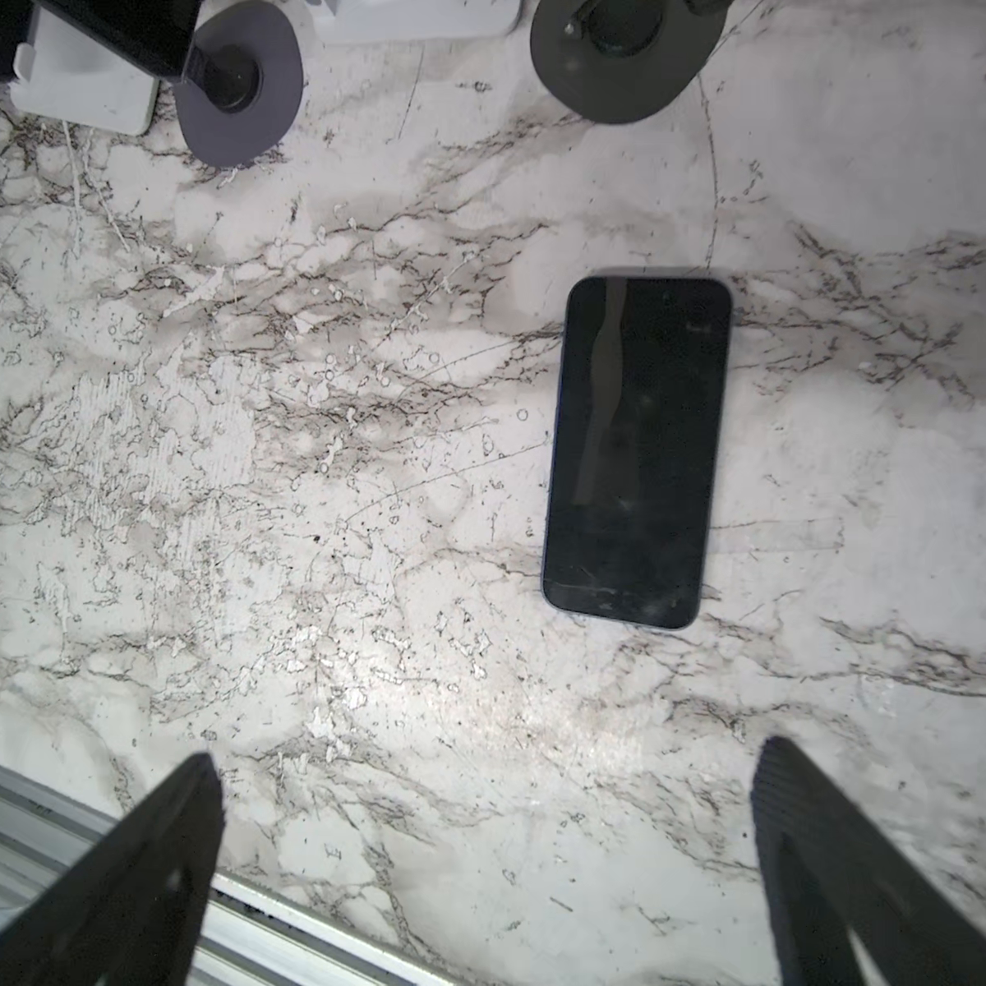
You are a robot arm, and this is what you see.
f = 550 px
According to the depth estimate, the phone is 25 cm from the camera.
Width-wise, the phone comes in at 7 cm.
